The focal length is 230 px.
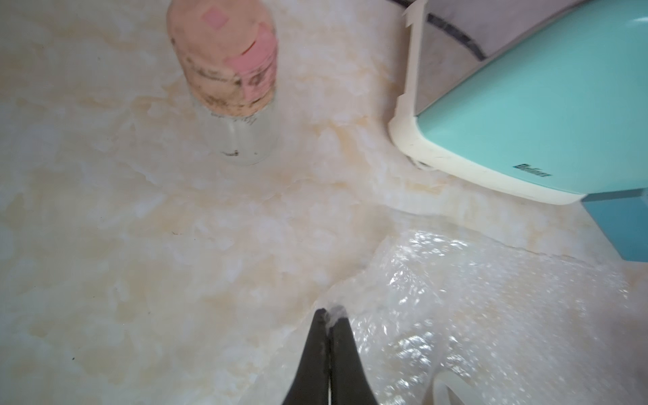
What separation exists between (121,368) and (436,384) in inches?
10.37

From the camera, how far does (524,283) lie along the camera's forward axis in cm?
27.3

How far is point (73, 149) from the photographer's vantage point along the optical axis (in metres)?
0.169

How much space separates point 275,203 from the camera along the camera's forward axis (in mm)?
205

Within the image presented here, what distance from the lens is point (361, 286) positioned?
215mm

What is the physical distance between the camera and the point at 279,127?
0.216 meters

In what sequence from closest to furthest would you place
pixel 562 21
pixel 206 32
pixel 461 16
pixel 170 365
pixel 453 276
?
1. pixel 206 32
2. pixel 562 21
3. pixel 170 365
4. pixel 453 276
5. pixel 461 16

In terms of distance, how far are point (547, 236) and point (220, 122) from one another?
401 millimetres

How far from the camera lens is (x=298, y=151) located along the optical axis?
217mm

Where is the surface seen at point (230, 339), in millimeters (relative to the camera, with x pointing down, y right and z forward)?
(106, -75, 180)

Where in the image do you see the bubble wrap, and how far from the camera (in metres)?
(473, 316), 0.246 metres

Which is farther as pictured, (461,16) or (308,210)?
(461,16)

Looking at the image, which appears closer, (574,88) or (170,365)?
(574,88)

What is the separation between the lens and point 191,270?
0.588 feet

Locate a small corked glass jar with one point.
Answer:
[231,88]

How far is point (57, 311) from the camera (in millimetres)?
154

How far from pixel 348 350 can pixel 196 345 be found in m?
0.159

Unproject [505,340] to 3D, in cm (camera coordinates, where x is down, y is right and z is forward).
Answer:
(15.0, 20.3, 25.3)

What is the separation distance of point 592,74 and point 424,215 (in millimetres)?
152
